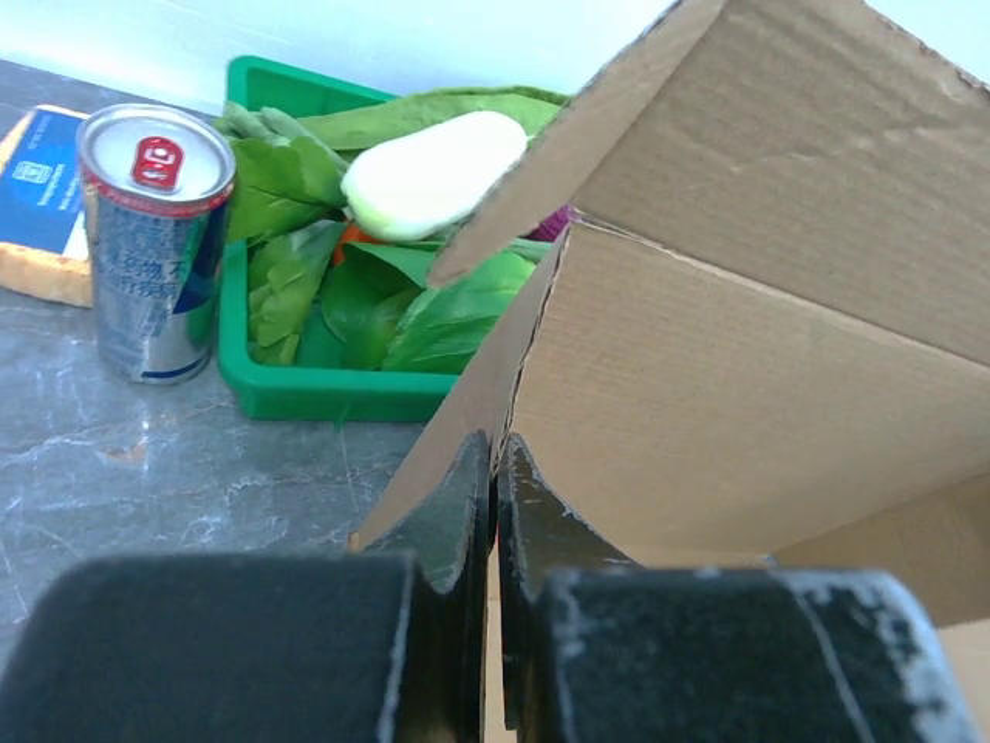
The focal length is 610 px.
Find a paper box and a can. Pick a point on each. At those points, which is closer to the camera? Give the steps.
Paper box: pixel (737, 367), depth ≈ 19.2 cm
Can: pixel (157, 169), depth ≈ 22.3 cm
Depths: 19.2 < 22.3
Closer: paper box
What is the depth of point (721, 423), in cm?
21.9
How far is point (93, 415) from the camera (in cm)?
29.4
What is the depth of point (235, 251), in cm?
30.7
